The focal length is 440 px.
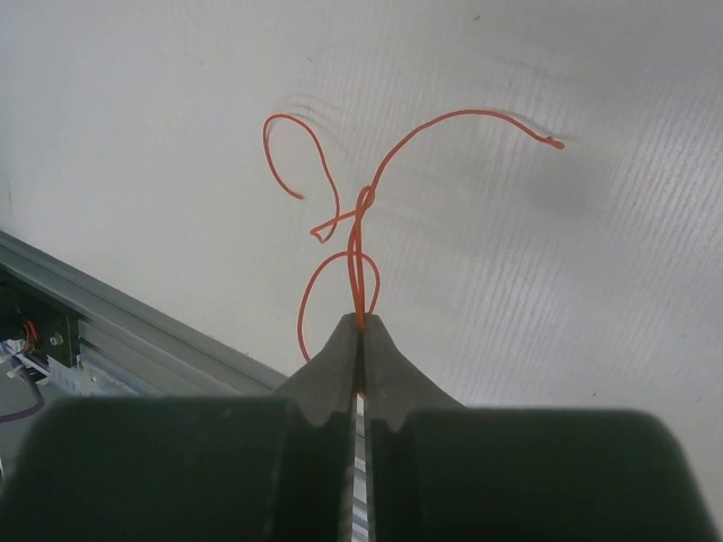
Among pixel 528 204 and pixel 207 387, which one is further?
pixel 207 387

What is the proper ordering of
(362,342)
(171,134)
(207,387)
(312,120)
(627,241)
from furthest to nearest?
(207,387) → (171,134) → (312,120) → (627,241) → (362,342)

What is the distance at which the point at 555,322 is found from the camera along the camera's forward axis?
24.9 cm

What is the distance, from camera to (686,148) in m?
0.204

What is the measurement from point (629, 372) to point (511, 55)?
179mm

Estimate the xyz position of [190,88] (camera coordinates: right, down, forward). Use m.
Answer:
(-0.125, -0.128, 0.308)

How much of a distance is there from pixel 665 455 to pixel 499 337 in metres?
0.242

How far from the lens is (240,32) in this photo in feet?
0.919

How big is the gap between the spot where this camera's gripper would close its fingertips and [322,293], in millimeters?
163

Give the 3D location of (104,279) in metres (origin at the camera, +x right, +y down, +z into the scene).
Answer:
(-0.248, 0.008, 0.412)

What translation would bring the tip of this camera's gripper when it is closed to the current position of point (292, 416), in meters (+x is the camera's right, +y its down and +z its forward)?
(-0.005, -0.006, -0.114)

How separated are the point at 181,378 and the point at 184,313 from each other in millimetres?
70

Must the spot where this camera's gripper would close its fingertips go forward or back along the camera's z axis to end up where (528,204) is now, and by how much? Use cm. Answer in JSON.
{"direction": "forward", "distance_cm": 8.9}

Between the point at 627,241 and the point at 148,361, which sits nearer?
the point at 627,241

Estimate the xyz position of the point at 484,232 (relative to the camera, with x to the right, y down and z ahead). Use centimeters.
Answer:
(6.6, -2.3, 25.2)

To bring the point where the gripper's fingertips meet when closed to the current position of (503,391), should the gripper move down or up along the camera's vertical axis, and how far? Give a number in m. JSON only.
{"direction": "down", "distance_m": 0.057}

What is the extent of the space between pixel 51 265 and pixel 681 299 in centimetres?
53.3

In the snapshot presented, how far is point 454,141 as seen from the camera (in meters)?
0.244

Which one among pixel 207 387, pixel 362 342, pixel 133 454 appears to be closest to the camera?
pixel 133 454

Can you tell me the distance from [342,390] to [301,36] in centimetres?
24.6

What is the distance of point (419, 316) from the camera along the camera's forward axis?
0.283 meters

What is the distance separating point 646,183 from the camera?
213 mm

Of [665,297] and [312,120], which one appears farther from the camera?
[312,120]

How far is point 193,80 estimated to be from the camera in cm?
30.5

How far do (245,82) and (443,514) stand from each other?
307 millimetres

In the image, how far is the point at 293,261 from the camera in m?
0.312

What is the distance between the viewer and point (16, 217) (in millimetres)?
450
